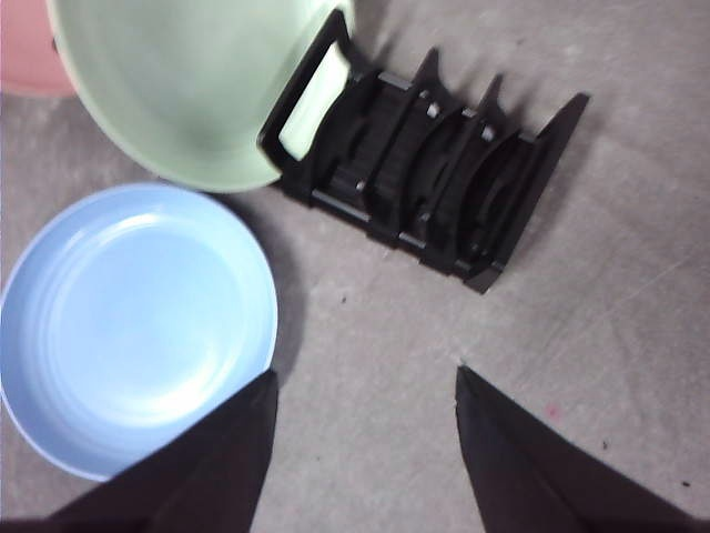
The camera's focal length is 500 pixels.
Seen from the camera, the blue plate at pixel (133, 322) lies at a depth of 0.362 metres.
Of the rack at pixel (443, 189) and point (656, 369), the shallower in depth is the rack at pixel (443, 189).
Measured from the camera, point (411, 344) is 0.349 metres away.
